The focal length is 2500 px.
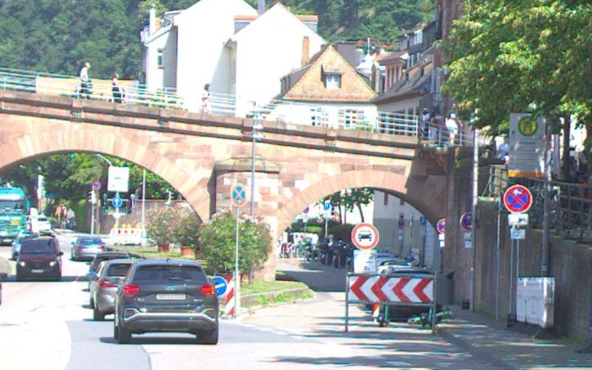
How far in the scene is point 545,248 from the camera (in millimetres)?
56710

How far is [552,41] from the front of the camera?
4512 cm

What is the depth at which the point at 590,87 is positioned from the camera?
45631 millimetres

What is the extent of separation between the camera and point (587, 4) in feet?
123
